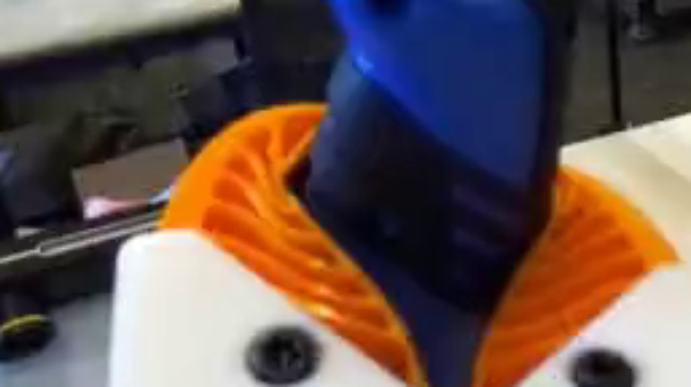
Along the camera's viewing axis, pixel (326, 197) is 16.7cm out.
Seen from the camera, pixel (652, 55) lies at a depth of 364.3cm.
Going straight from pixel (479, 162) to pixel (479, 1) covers 2.7cm.
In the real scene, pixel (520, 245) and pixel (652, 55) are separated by 370.3cm, point to point.
